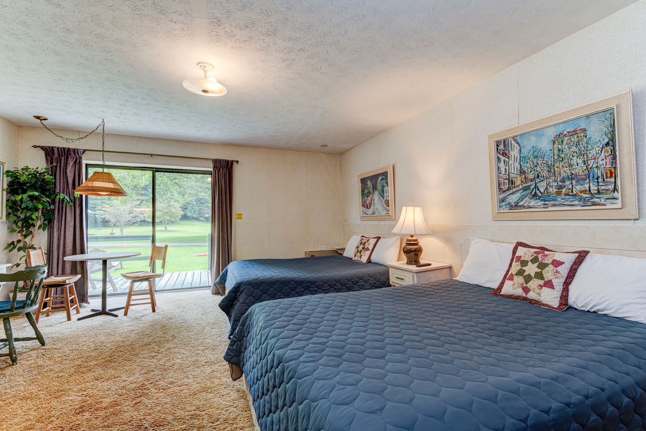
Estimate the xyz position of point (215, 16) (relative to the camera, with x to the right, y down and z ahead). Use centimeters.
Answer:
(-70, -129, 189)

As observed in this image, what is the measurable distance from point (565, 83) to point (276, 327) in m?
2.67

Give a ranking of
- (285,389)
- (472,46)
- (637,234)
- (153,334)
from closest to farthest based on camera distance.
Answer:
(285,389) → (637,234) → (472,46) → (153,334)

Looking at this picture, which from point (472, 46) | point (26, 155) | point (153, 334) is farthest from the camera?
point (26, 155)

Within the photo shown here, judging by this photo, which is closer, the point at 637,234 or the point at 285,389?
the point at 285,389

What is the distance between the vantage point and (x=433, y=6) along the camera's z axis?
6.04ft

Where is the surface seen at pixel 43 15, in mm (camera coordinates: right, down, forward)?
(-1797, -1280, 1876)

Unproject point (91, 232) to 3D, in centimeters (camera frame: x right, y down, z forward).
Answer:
(-360, 26, 455)

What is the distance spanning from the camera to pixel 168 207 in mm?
4926

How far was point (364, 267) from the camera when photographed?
142 inches

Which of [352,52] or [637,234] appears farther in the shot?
[352,52]

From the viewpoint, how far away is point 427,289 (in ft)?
7.64

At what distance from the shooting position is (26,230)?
3.82 m

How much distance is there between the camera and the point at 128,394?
2049 millimetres

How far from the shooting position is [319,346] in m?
1.33

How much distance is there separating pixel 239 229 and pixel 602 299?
4.61 metres

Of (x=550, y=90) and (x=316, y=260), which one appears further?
(x=316, y=260)

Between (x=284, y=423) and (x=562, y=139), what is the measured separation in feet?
8.49

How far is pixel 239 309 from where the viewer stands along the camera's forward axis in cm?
269

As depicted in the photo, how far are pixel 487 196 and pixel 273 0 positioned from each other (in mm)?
2385

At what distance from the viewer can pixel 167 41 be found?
2143mm

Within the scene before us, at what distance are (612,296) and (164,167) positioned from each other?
5508 millimetres

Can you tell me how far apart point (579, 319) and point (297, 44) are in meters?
2.54
